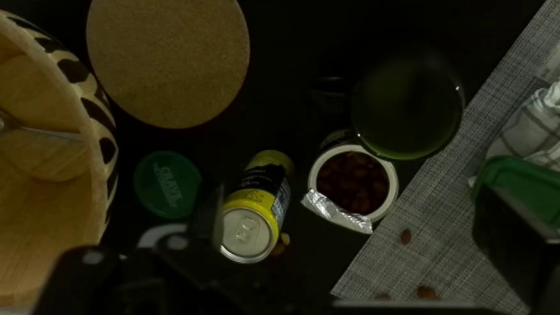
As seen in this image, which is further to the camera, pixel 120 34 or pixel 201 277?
pixel 120 34

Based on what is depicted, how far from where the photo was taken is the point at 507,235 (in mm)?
143

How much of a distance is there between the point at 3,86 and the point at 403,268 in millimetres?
515

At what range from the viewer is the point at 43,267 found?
471 mm

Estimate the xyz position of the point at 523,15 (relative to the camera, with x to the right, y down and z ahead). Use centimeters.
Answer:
(22.4, -13.2, 44.1)

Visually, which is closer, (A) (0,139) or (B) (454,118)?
(B) (454,118)

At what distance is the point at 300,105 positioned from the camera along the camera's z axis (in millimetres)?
506

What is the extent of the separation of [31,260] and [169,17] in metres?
0.30

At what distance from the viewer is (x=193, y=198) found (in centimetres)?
56.3

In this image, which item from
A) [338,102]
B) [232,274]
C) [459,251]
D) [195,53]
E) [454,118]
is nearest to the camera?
[232,274]

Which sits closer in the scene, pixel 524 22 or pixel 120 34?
pixel 524 22

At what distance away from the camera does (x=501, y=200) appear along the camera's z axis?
5.80 inches

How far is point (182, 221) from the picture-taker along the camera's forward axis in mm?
581

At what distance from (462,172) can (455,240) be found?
0.268ft

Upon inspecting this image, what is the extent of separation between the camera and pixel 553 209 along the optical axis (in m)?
0.44

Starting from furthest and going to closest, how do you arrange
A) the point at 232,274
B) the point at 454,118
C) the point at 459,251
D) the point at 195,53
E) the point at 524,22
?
the point at 459,251, the point at 195,53, the point at 524,22, the point at 454,118, the point at 232,274

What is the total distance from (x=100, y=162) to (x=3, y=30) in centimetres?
12.8

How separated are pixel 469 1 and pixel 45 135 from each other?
0.49 metres

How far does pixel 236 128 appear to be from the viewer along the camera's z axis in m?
0.53

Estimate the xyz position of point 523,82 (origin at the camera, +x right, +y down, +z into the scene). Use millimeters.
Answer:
(233, -73, 461)

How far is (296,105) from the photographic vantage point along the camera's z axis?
19.96 inches

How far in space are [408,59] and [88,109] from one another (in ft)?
0.86

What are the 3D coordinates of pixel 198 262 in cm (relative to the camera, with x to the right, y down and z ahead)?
(-1.9, 2.4, 10.7)
